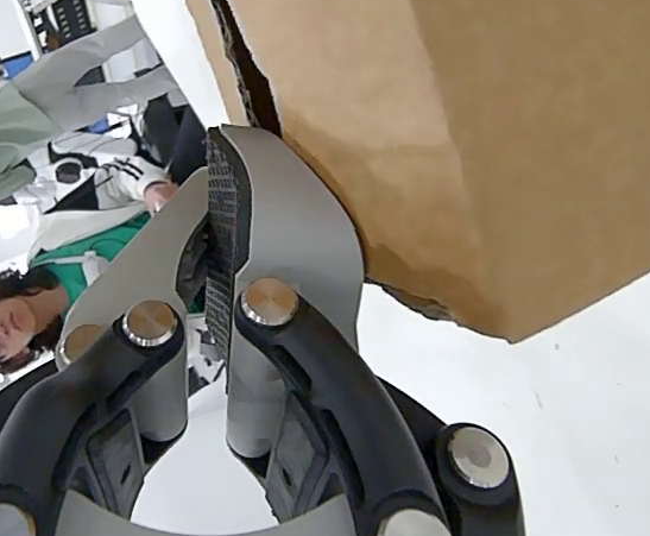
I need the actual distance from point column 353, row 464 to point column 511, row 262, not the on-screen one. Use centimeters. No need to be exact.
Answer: Just about 3 cm.
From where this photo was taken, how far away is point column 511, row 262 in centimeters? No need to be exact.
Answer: 8 cm.
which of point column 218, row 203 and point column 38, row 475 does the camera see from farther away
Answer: The more distant is point column 218, row 203.
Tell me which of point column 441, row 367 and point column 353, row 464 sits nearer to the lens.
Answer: Point column 353, row 464, it seems.
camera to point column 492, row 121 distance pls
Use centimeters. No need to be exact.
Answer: I'd estimate 7 cm.
